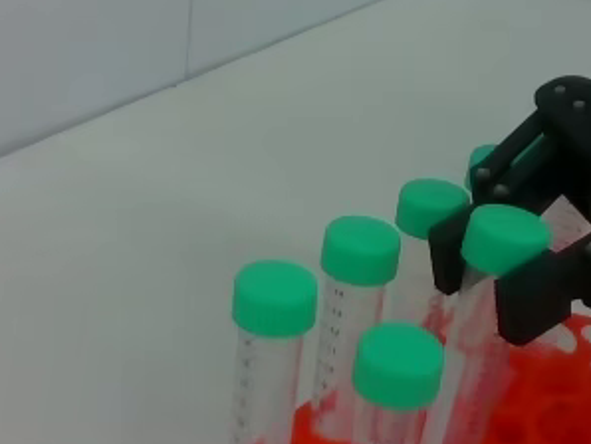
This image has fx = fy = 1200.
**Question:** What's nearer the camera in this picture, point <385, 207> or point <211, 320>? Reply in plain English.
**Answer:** Looking at point <385, 207> and point <211, 320>, what sits nearer the lens is point <211, 320>.

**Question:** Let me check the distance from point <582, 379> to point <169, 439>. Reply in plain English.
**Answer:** The distance of point <582, 379> from point <169, 439> is about 5.7 inches.

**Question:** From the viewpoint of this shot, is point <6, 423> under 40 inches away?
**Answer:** yes

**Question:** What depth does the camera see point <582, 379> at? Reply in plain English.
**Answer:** The distance between the lens and point <582, 379> is 16.5 inches.

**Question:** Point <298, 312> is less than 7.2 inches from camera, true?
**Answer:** no

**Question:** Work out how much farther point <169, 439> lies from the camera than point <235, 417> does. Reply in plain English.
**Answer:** With point <235, 417> set to zero depth, point <169, 439> sits at 4.3 inches.

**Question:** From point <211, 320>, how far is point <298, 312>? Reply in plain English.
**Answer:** In the real scene, point <211, 320> and point <298, 312> are separated by 8.1 inches, point to point.

